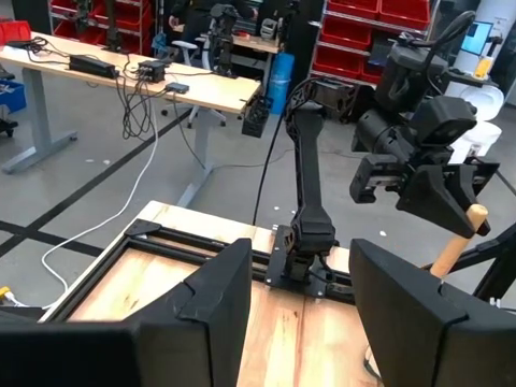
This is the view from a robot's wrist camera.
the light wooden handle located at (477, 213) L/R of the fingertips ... Right.
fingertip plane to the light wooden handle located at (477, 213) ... 204 millimetres.
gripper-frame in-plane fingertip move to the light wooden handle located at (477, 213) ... Right 183 millimetres, down 70 millimetres.
